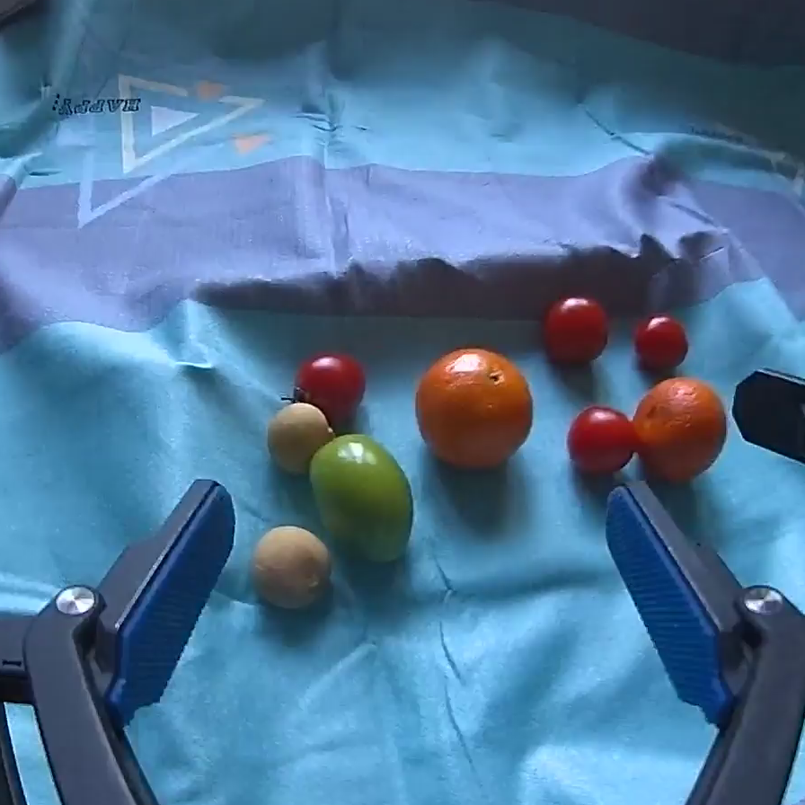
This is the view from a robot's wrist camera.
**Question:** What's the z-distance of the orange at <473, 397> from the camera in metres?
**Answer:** 0.195 meters

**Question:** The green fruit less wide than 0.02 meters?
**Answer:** nope

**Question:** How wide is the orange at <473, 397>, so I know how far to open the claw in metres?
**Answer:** 0.043 meters

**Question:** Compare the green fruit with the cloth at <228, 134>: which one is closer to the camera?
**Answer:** the green fruit

